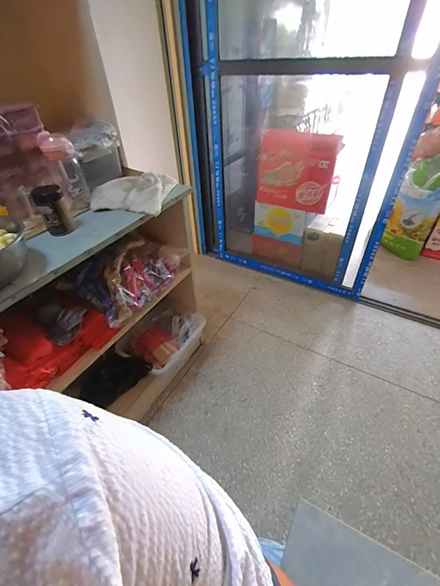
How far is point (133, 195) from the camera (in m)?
0.840
